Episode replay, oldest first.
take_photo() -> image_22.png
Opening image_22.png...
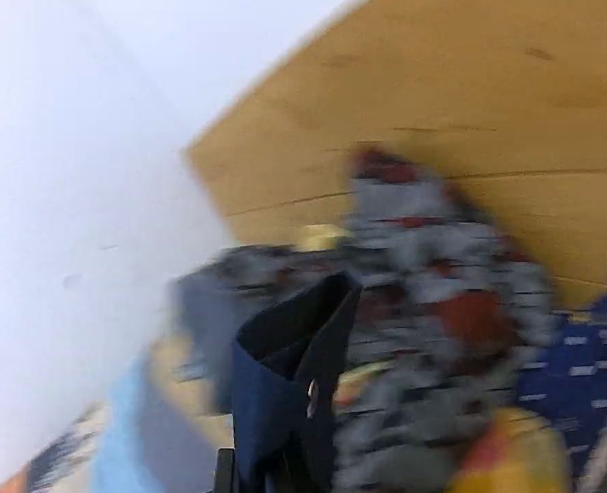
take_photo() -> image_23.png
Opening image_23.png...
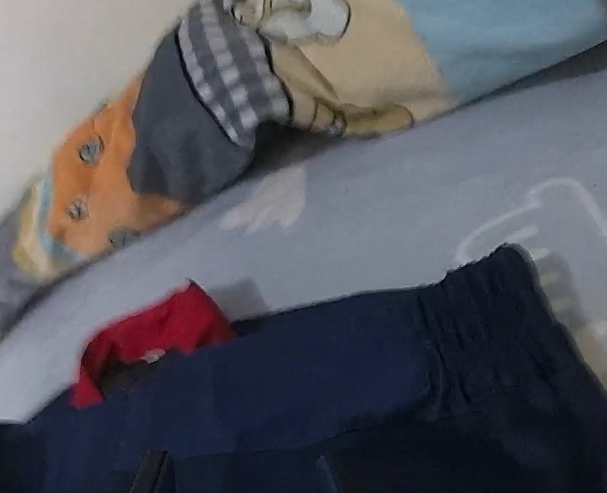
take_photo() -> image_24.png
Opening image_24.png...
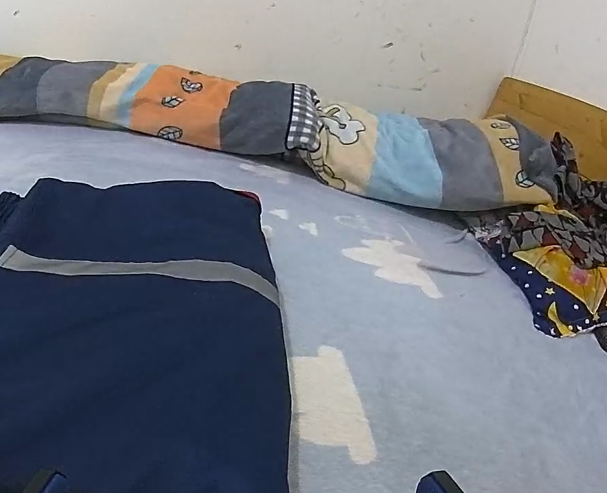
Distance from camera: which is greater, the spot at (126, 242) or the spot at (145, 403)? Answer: the spot at (126, 242)
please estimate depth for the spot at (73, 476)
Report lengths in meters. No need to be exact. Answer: 0.13 m
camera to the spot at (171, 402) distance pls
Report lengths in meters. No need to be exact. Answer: 0.18 m
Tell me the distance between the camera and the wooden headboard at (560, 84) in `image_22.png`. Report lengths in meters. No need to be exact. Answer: 0.25 m
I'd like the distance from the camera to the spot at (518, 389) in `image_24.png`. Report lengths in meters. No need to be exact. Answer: 0.35 m
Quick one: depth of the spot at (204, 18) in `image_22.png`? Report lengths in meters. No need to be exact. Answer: 0.66 m
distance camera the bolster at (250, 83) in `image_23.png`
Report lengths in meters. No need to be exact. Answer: 0.29 m
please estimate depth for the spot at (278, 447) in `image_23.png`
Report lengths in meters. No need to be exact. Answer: 0.19 m
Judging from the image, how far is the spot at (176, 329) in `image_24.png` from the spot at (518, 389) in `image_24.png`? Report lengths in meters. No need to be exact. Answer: 0.32 m
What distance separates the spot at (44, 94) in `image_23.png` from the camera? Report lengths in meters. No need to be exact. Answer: 0.82 m
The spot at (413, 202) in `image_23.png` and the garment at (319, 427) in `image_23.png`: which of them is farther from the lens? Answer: the spot at (413, 202) in `image_23.png`
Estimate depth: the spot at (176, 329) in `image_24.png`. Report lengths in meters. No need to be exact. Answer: 0.22 m
